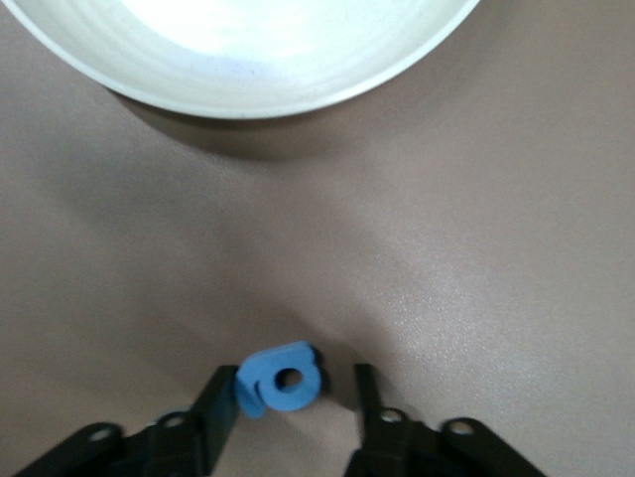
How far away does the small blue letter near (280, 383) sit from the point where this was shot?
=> Roughly 15.2 cm.
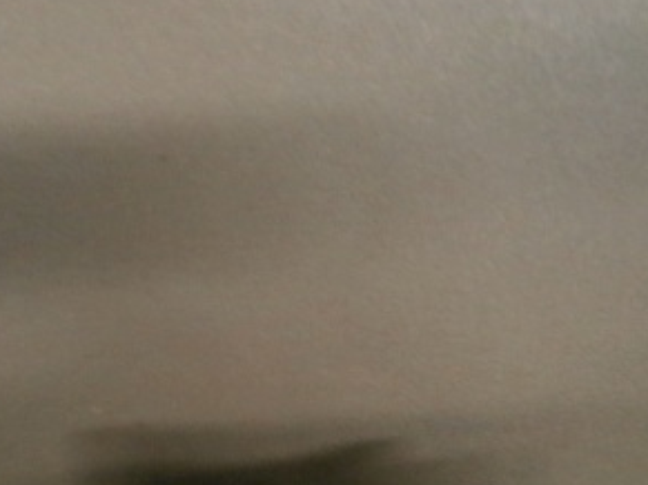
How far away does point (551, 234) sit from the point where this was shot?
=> Roughly 17.1 cm.
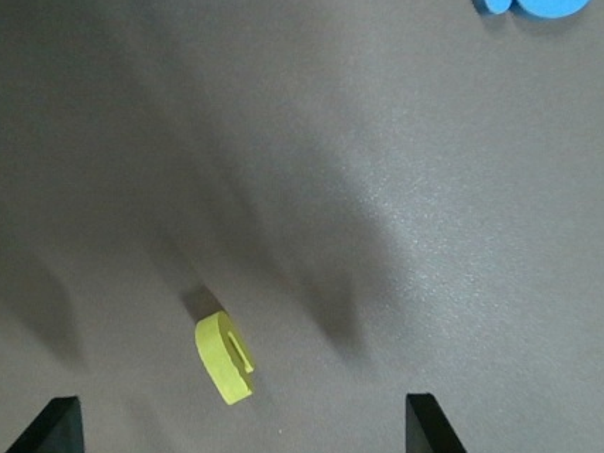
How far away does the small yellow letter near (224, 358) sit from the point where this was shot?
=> Roughly 16.0 cm.
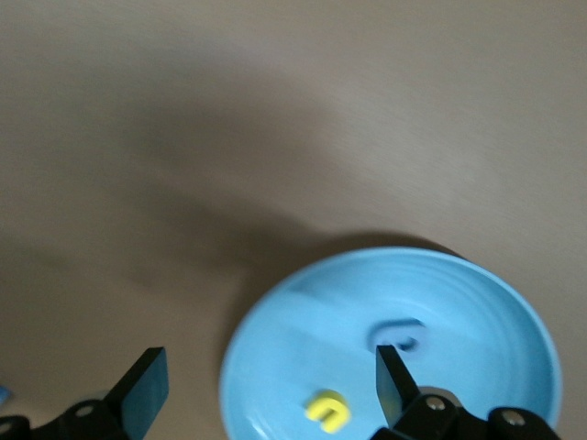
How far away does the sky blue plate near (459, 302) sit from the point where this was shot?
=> Roughly 20.8 cm.
